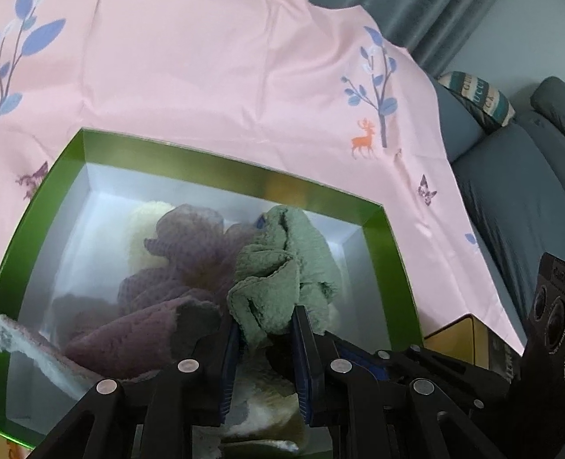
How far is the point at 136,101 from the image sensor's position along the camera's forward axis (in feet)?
0.90

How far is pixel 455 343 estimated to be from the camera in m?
0.19

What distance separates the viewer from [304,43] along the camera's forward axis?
348mm

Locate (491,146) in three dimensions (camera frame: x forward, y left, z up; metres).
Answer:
(0.619, -0.628, 0.255)

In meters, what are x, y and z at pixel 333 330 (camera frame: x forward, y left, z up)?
(0.222, -0.045, -0.086)

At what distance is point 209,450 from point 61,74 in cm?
39.1

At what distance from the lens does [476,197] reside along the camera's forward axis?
0.62 meters

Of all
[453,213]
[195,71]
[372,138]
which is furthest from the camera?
[453,213]

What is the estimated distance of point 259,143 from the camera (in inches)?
13.16

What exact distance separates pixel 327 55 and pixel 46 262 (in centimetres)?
44.8

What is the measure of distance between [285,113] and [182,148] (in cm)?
24.0

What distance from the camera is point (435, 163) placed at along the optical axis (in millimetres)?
493

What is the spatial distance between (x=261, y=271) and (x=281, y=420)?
0.08 meters

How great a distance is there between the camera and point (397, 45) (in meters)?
0.86

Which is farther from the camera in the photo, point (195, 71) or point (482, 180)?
point (482, 180)

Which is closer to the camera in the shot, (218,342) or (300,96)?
(218,342)

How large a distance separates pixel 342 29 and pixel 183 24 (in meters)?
0.28

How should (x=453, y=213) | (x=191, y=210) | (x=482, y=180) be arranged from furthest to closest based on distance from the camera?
(x=482, y=180)
(x=453, y=213)
(x=191, y=210)

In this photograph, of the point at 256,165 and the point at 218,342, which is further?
the point at 256,165

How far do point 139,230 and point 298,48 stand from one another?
345mm

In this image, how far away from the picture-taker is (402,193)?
41.4 cm

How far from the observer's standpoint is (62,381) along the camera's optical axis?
2.66 inches

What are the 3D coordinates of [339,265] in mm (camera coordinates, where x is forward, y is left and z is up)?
(270, -57, -36)
